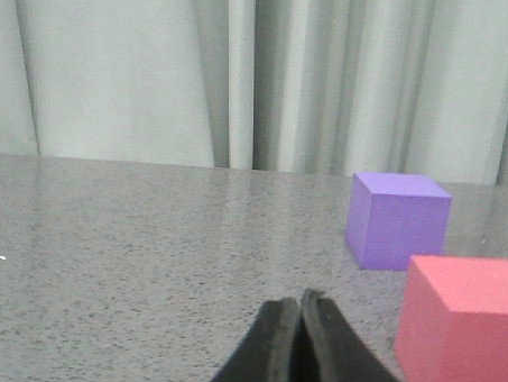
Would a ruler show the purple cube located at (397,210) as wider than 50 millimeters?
yes

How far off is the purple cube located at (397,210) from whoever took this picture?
about 39.9 centimeters

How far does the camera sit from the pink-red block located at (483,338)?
about 24.2 centimeters

